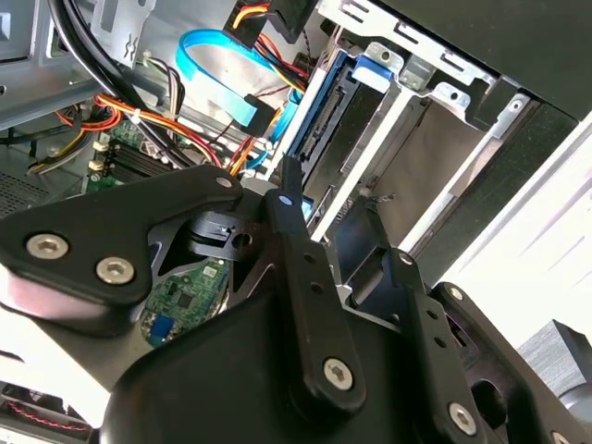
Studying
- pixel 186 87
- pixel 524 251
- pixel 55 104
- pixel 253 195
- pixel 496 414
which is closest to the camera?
pixel 496 414

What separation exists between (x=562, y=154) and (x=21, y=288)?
402mm

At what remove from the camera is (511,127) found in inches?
6.15

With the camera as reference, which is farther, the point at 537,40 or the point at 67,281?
the point at 537,40

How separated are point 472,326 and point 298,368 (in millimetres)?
67

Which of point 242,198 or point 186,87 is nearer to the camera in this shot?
point 242,198

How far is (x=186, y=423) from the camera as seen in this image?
2.08 inches

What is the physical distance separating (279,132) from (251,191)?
147 mm

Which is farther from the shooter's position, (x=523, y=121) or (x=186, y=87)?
(x=186, y=87)

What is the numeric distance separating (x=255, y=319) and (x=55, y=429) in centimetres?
33.8

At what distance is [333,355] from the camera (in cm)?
6.7

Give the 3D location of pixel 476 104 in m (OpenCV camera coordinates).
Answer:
(0.078, -0.049, 0.156)

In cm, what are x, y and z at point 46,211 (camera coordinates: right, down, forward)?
(-4.9, -0.2, 7.2)

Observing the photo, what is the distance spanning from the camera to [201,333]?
68mm

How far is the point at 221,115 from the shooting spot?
333 millimetres

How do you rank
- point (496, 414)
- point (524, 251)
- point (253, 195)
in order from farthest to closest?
point (524, 251)
point (253, 195)
point (496, 414)

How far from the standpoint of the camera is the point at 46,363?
6.4 cm

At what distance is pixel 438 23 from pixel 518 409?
128 millimetres

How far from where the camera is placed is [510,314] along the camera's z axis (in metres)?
0.424

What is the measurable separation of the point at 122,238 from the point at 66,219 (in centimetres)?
1.1

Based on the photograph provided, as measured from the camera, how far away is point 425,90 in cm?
16.4

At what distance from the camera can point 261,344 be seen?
0.231 feet

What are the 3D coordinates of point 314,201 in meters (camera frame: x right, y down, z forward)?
(0.011, -0.010, 0.198)
